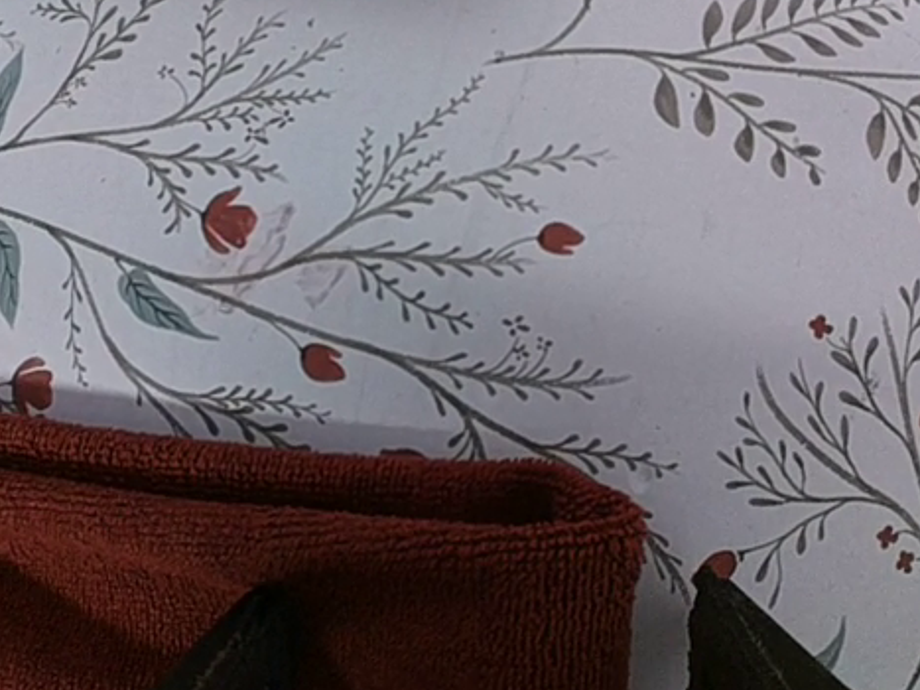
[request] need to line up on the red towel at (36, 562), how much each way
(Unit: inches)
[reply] Move 3.1 in left and 0.2 in up to align with the red towel.
